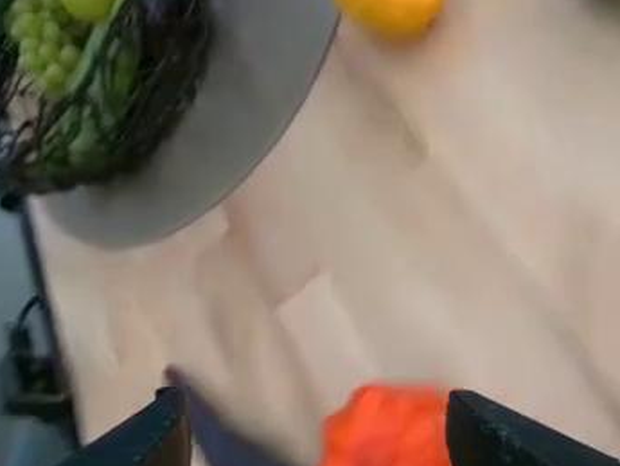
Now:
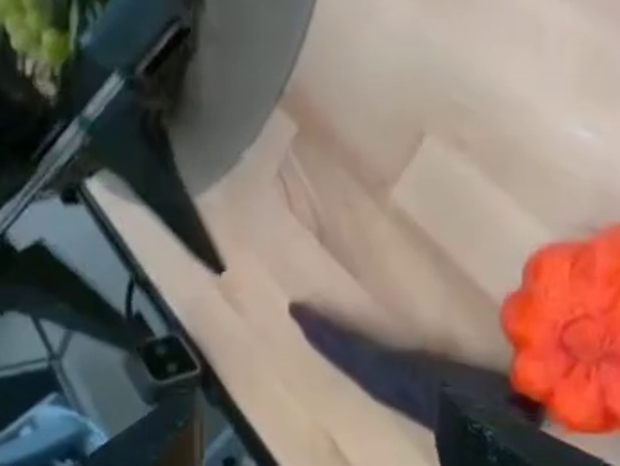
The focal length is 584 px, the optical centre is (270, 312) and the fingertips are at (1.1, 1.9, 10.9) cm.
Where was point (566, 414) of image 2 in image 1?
out of view
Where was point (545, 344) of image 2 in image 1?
[345, 454]
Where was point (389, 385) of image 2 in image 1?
[224, 460]
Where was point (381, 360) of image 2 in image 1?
[225, 436]
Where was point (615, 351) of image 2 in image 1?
out of view
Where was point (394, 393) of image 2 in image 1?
out of view
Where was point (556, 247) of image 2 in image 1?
[376, 386]
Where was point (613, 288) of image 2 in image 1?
[401, 428]
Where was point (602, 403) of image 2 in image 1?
out of view
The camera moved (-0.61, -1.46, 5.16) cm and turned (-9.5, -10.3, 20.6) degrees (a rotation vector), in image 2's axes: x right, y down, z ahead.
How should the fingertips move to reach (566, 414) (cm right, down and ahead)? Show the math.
Same point in image 1: out of view, so can't triangulate
Estimated depth ≈ 21.5 cm
Right of the camera = (x - centre x) · depth / focal length = (566 - 270) · 21.5 / 584 = 10.9 cm
Down from the camera = (y - centre y) · depth / focal length = (414 - 312) · 21.5 / 584 = 3.8 cm
From the fingertips = (right, down, depth) - fingertips = (10.9, 3.8, 21.5) - (1.1, 1.9, 10.9) = (9.8, 1.9, 10.6) cm
If I closed now, would that point be between the fingertips? no
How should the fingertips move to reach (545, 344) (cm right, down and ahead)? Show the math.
Same point in image 1: (345, 454)
Lens distortion: small
Corrected for the turn = (345, 454) rotated by (9.5, 10.3, -20.6) degrees = (480, 305)
Shift in x = 480 - 545 = -65 px
Pixels from centre = 480 - 270 = 210 px
Depth = (focal length · move right - pixels from centre · move ahead) / shift = (584 · (-0.61) - 210 · 5.16) / (-65) = (-356.24 - 1083.6) / (-65) = -1439.84 / (-65) = 22.2 cm
Right of the camera = (x - centre x) · depth / focal length = (545 - 270) · 22.2 / 584 = 10.5 cm
Down from the camera = (y - centre y) · depth / focal length = (344 - 312) · 22.2 / 584 = 1.2 cm
From the fingertips = (right, down, depth) - fingertips = (10.5, 1.2, 22.2) - (1.1, 1.9, 10.9) = (9.4, -0.7, 11.3) cm
If I closed now, would that point be between the fingertips? no
